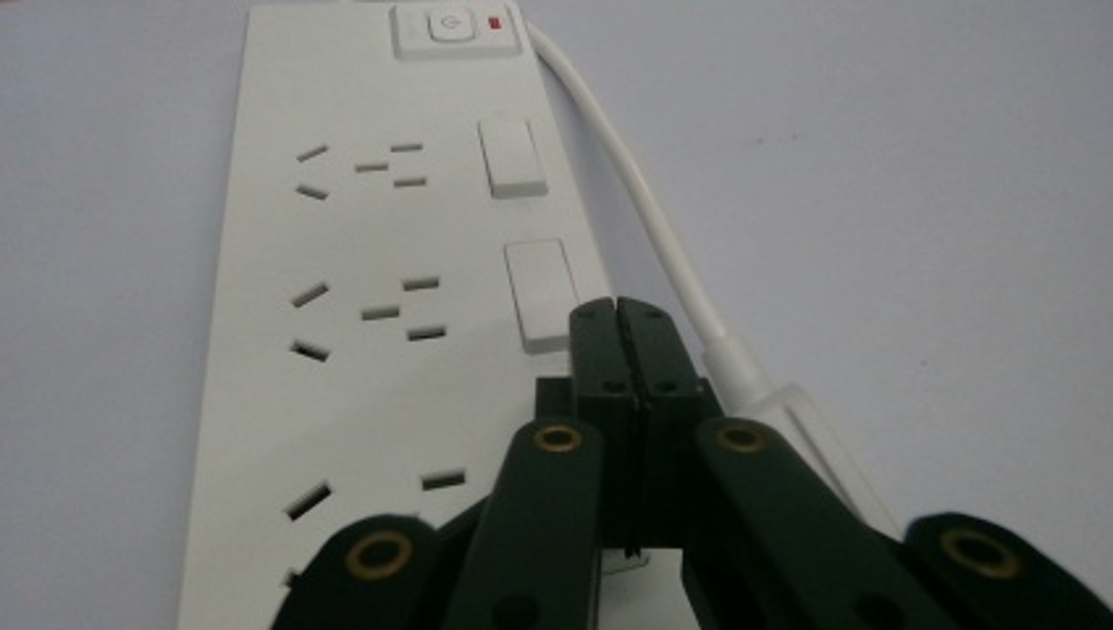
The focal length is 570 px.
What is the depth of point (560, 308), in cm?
12.4
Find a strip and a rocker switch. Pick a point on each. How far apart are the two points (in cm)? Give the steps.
Strip: at (381, 263), depth ≈ 12.7 cm
Rocker switch: at (539, 287), depth ≈ 12.7 cm
Offset in the image plane ≈ 3.6 cm
Depth offset = 12.7 - 12.7 = 0.0 cm
Total distance = √(offset in the image plane² + depth offset²) = √(3.6² + 0.0²) = 3.6 cm
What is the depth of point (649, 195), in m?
0.154
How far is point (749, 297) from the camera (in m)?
0.164
